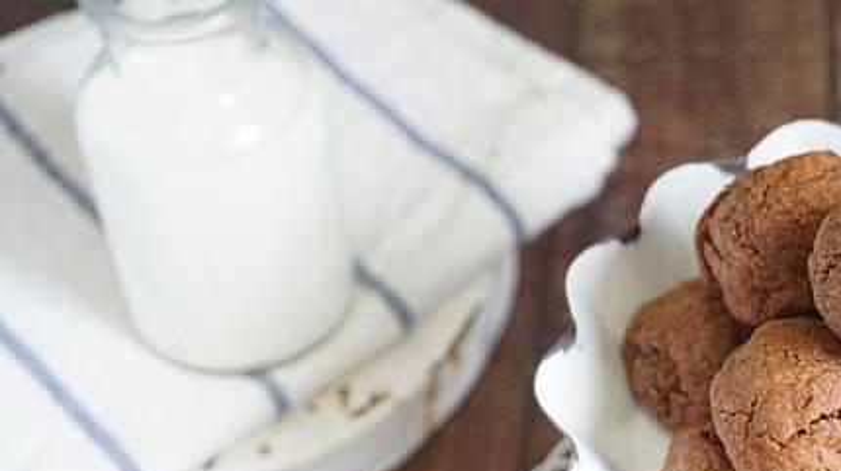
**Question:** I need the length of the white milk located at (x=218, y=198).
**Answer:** I'd say 8.9 cm.

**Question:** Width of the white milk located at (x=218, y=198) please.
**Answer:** About 6.1 cm, judging by the image.

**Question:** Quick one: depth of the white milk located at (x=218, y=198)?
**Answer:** Roughly 62.1 cm from the viewpoint.

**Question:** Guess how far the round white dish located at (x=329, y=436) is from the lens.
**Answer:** The round white dish located at (x=329, y=436) sits about 65.7 cm away.

